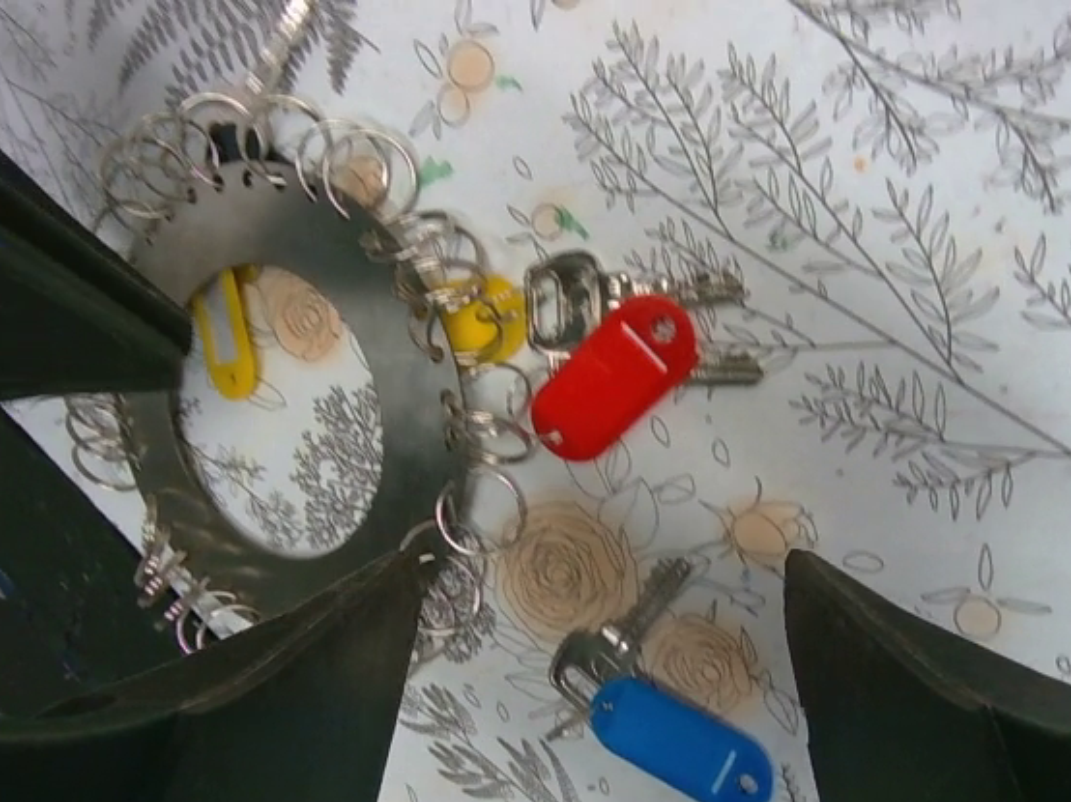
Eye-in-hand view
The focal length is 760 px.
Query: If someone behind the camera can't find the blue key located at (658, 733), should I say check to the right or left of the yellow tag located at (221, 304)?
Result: right
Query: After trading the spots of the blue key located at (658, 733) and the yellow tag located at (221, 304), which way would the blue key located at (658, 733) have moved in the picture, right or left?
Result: left
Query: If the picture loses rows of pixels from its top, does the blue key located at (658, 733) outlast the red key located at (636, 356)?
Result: yes
